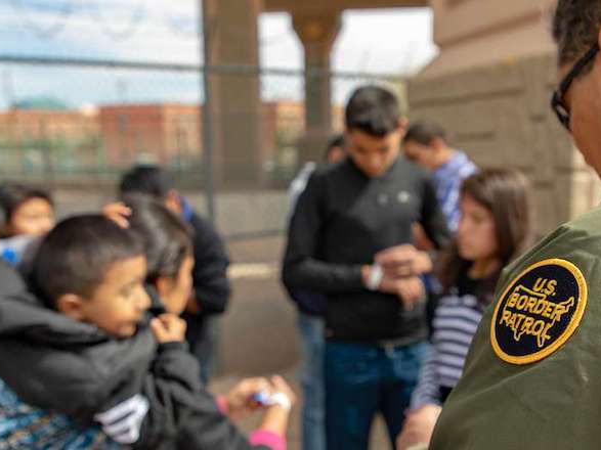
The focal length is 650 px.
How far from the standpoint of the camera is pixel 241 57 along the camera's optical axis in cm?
1098

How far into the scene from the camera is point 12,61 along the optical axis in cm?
412

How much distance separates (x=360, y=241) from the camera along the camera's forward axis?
8.64ft

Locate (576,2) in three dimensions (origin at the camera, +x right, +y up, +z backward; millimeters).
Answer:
(392, 316, -900)

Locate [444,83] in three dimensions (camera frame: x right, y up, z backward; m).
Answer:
(0.95, 0.93, -4.22)

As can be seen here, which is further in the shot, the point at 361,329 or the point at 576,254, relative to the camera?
the point at 361,329

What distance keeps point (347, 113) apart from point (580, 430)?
2123 millimetres

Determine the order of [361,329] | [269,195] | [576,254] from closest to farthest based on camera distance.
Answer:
[576,254] < [361,329] < [269,195]

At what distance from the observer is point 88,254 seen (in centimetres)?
158

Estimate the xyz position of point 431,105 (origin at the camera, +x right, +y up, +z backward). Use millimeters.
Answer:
(904, 823, -4441)

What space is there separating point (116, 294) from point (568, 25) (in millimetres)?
1160

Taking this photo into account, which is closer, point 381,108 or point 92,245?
point 92,245

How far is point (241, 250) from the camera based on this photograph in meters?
7.37

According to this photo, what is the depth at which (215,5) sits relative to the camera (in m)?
11.0

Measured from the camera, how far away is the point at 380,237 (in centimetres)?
264

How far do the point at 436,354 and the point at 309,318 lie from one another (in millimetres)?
1557

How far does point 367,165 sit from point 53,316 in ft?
4.89

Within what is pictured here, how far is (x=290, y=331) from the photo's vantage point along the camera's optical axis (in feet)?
19.4

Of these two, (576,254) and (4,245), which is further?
(4,245)

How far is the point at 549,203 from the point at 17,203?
2.80 metres

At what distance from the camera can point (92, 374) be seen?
1.43m

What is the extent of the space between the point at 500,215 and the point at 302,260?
0.85 m

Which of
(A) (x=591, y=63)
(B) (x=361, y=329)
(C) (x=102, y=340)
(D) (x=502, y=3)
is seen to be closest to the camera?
(A) (x=591, y=63)
